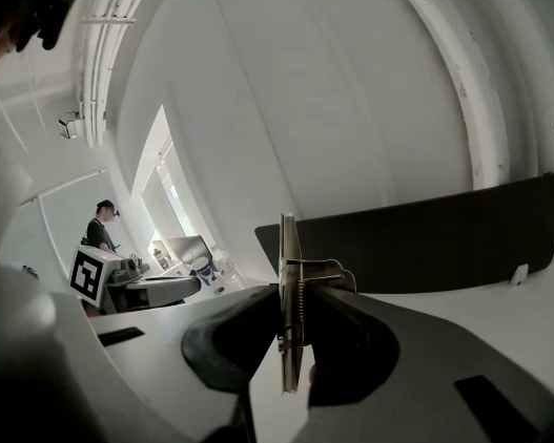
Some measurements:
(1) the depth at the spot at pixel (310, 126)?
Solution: Approx. 0.400 m
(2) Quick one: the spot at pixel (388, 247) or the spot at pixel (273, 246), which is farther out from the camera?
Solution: The spot at pixel (273, 246)
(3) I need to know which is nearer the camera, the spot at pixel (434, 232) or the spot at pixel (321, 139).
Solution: The spot at pixel (434, 232)
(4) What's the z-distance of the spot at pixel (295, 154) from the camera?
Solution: Approx. 0.463 m
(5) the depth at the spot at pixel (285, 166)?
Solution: Approx. 0.498 m
